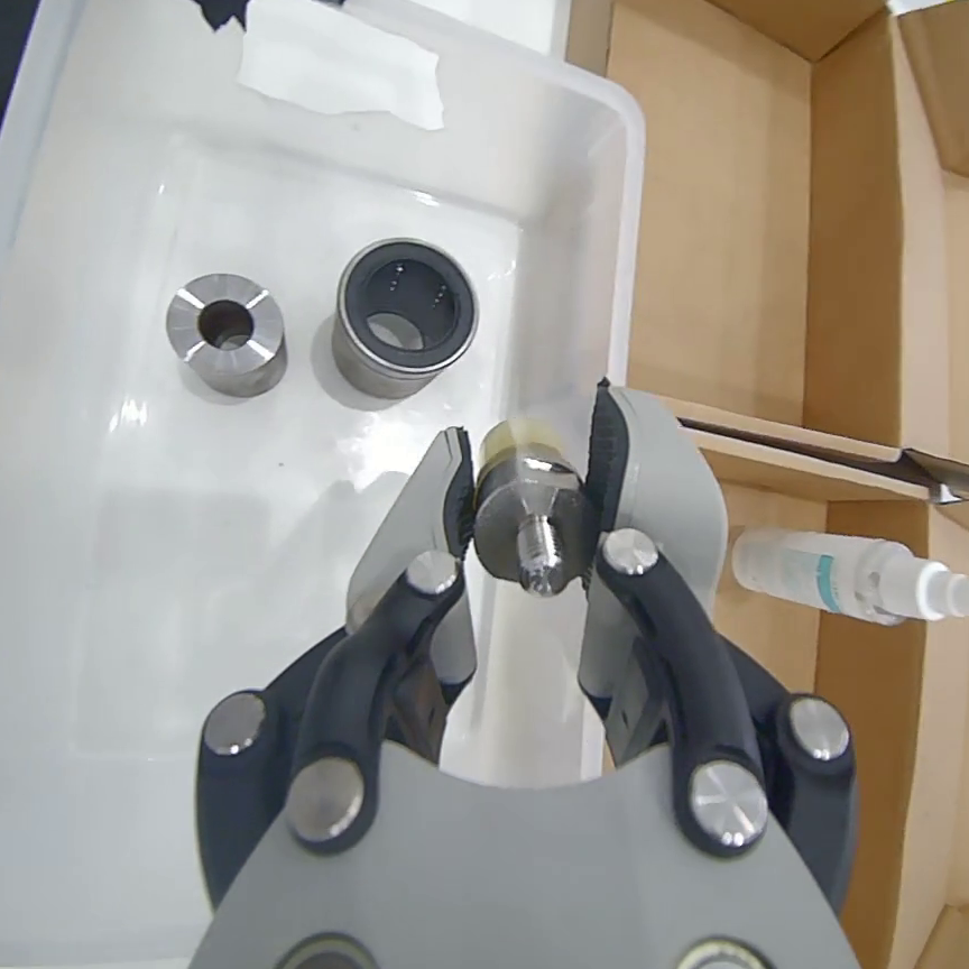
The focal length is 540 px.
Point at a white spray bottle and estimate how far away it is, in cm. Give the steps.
Pixel: (854, 581)
Opposite edges: (858, 619), (874, 539)
Size in the image = sqrt((874 - 858)**2 + (619 - 539)**2) = 82 px
True size ~ 4.0 cm
Distance from the camera = focal length * true size / size in the image = 540 * 4.0 / 82 = 26.3 cm
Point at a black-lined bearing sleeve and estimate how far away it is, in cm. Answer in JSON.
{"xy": [403, 314], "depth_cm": 24.9}
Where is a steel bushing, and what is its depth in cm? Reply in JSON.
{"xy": [228, 330], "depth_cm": 20.4}
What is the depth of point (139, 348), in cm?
22.3
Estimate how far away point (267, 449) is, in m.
0.240
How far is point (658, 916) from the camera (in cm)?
4.9
